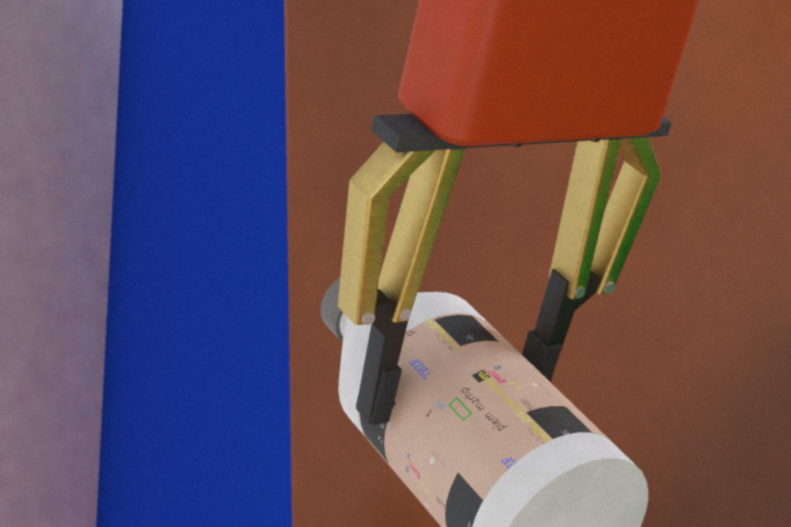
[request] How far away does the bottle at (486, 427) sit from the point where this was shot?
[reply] 54.9 centimeters from the camera.
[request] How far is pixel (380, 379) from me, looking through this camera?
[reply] Somewhere near 56.7 centimeters.
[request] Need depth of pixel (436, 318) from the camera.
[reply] The camera is 59.5 centimeters from pixel (436, 318).
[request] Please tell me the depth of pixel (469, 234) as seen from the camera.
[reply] That's 80.9 centimeters.
